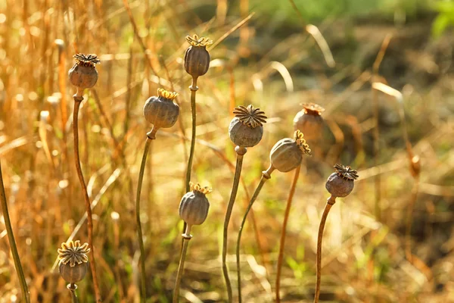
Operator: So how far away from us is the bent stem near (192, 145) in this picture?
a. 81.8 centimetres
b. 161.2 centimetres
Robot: a
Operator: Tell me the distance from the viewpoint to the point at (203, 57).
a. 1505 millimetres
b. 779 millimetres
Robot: b
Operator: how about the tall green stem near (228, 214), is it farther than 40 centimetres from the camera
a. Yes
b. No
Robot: a
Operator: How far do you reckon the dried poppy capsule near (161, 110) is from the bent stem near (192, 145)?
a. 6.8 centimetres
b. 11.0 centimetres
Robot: a
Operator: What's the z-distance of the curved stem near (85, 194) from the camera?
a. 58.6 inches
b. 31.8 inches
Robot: b
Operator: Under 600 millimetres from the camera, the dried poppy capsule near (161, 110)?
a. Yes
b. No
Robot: b
